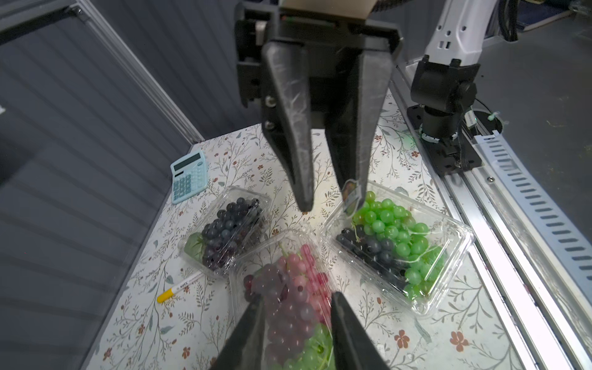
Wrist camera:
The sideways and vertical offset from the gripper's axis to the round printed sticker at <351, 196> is 1.2 inches right and 1.3 inches up.
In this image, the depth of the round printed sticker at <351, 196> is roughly 4.4 inches.
